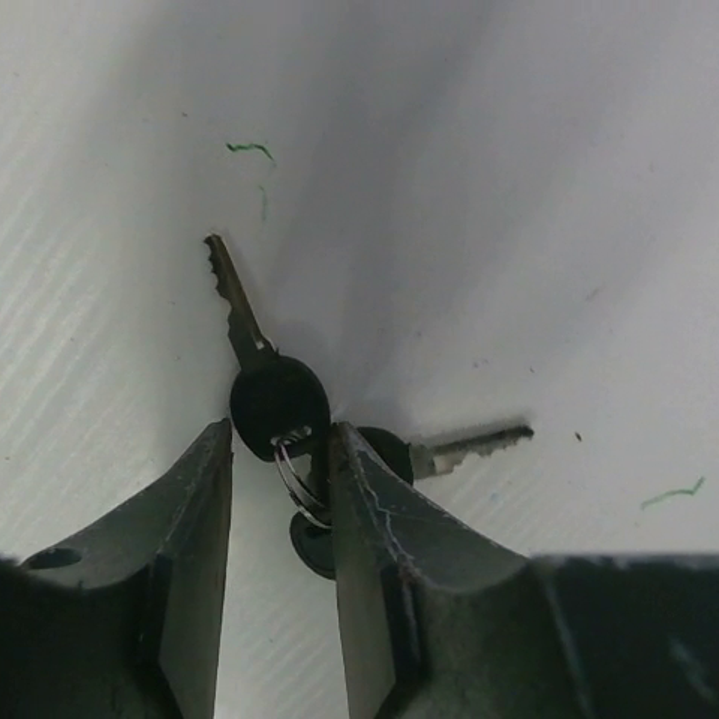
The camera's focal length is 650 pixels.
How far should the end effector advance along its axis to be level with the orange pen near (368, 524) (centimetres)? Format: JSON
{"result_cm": null}

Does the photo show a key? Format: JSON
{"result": true}

